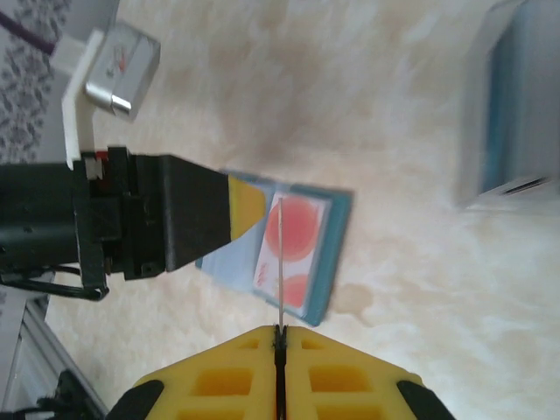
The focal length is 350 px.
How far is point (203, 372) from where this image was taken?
69 mm

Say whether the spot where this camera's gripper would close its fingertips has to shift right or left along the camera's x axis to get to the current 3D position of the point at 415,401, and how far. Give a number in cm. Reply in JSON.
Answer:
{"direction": "right", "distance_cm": 2.2}

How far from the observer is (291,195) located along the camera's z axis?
0.970 ft

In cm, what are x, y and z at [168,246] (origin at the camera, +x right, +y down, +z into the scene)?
(-5.6, 1.6, 17.4)

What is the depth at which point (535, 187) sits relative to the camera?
15.7cm

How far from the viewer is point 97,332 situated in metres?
0.481

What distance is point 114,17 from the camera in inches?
22.95

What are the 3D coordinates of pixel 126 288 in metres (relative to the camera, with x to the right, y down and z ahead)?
(-0.200, 0.097, 0.446)

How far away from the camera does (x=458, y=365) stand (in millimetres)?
211

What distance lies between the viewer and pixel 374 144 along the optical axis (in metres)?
0.259

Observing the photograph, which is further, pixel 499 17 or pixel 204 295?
pixel 204 295

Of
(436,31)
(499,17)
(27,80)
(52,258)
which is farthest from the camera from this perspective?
(27,80)

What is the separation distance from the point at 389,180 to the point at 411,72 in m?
0.080

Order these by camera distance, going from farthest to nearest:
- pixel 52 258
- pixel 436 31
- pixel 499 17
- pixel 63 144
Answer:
pixel 63 144 > pixel 436 31 > pixel 499 17 > pixel 52 258

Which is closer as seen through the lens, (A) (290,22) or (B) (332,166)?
(B) (332,166)

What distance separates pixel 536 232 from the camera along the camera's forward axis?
0.637 feet

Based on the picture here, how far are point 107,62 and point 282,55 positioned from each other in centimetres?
19.1

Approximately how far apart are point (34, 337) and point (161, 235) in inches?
24.34

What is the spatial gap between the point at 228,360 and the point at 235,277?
0.255 m

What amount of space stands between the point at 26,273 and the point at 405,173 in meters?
0.237

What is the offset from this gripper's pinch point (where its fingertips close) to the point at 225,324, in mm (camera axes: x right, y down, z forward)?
(-54, 72, 241)

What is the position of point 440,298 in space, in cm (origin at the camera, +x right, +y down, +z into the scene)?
(10.4, 5.5, 22.1)

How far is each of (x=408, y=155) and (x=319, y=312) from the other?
133mm

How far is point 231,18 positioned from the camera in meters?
0.372

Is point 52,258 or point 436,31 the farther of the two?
point 436,31

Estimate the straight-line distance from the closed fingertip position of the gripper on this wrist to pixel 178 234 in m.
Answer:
0.099

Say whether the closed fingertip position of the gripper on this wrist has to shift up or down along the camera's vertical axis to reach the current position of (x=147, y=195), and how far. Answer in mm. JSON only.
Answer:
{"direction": "up", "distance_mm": 44}
